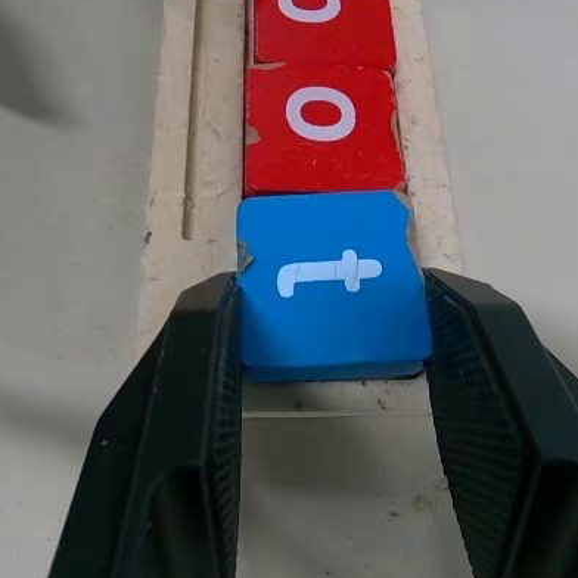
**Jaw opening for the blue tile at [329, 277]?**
28 mm

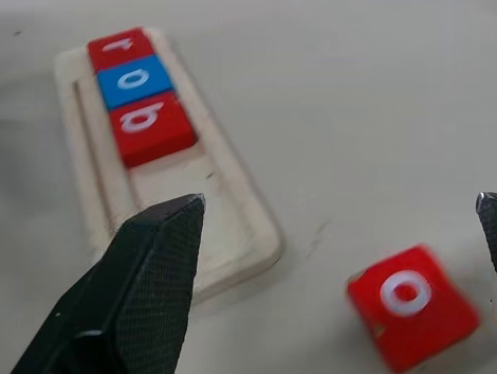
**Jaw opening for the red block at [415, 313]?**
29 mm

